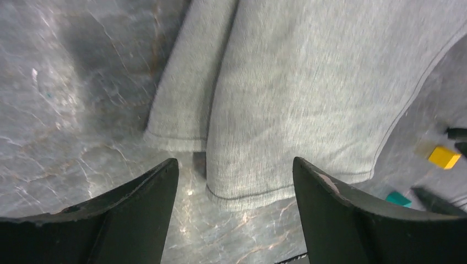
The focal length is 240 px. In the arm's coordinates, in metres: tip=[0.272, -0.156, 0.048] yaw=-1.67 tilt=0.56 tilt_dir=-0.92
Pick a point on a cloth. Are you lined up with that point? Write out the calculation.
Cloth: pixel (328, 62)
Where the gripper would land: (218, 141)
Offset right in the image ≈ 0.102 m
Offset up in the image ≈ 0.043 m
Image right, in the arm's axes = (cos(yaw), sin(yaw)) = (cos(-1.67), sin(-1.67)) = (-0.099, -0.995)
Image up, in the arm's axes = (-sin(yaw), cos(yaw)) = (0.995, -0.099)
Move = offset right * image right + offset up * image up = 0.102 * (-0.099, -0.995) + 0.043 * (0.995, -0.099) = (0.033, -0.106) m
New position = tip + move = (0.272, -0.156) + (0.033, -0.106) = (0.305, -0.262) m
Length of the move = sqrt(0.033^2 + (-0.106)^2) = 0.111 m
Lined up (within 0.02 m)? 0.111 >= 0.02, so no
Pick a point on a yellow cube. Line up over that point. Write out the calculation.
Yellow cube: pixel (443, 157)
Where the gripper would land: (218, 141)
Offset right in the image ≈ 0.364 m
Offset up in the image ≈ -0.124 m
Image right, in the arm's axes = (cos(yaw), sin(yaw)) = (cos(-1.67), sin(-1.67)) = (-0.099, -0.995)
Image up, in the arm's axes = (-sin(yaw), cos(yaw)) = (0.995, -0.099)
Move = offset right * image right + offset up * image up = 0.364 * (-0.099, -0.995) + (-0.124) * (0.995, -0.099) = (-0.159, -0.350) m
New position = tip + move = (0.272, -0.156) + (-0.159, -0.350) = (0.113, -0.506) m
Length of the move = sqrt((-0.159)^2 + (-0.350)^2) = 0.384 m
Lined up before the move (within 0.02 m)? 0.384 >= 0.02, so no
